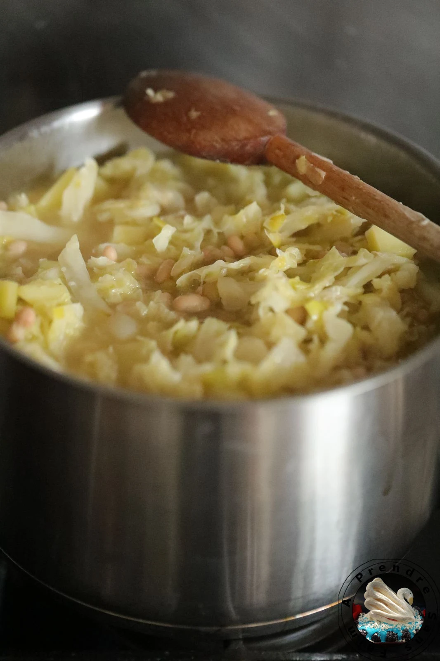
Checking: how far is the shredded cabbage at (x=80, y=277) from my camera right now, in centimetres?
Somewhere near 52.4 cm.
